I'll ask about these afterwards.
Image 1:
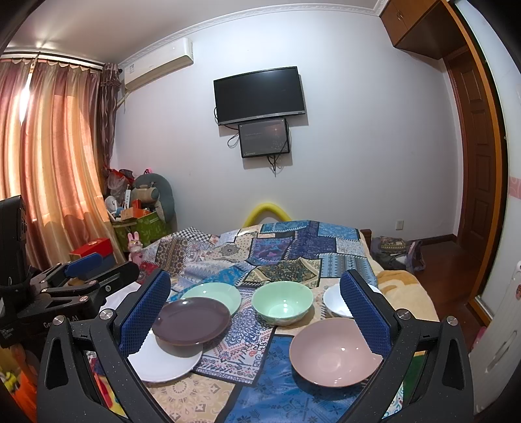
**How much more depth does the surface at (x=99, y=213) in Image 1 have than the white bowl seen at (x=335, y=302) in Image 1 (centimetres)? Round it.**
102 cm

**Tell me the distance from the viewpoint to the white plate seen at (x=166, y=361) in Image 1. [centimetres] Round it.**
31 cm

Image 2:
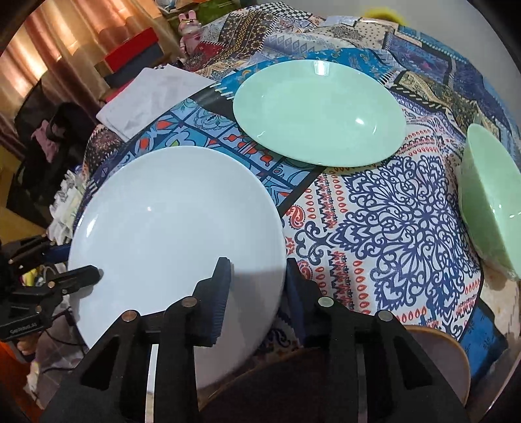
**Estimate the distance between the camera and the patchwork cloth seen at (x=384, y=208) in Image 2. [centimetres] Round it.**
12 cm

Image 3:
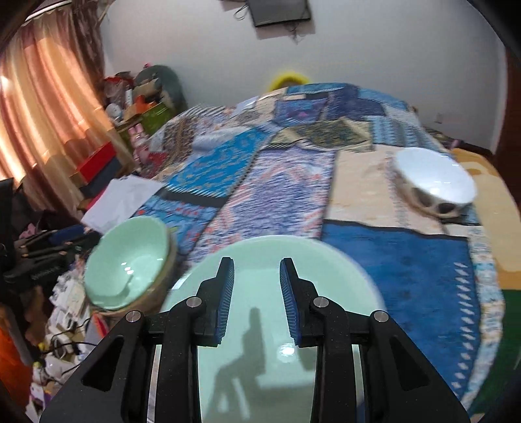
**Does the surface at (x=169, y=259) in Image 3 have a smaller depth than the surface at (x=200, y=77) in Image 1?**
yes

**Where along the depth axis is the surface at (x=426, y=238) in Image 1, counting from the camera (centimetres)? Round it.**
154 cm

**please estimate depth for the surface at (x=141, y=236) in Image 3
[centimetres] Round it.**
26 cm

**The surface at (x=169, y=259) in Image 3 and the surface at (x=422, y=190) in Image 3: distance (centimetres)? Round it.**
31 cm

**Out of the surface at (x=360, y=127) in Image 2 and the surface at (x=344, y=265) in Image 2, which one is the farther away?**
the surface at (x=360, y=127) in Image 2

